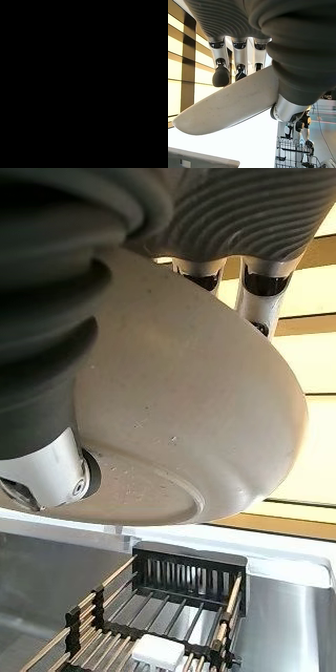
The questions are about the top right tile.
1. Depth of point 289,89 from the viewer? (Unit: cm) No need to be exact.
9 centimeters
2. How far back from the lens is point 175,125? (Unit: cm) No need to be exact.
10 centimeters
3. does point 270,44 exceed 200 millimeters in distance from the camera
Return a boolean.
false
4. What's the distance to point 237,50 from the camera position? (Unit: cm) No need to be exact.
15 centimeters
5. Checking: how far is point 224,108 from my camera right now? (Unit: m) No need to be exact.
0.10 meters
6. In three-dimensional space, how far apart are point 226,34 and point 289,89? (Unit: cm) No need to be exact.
7 centimeters
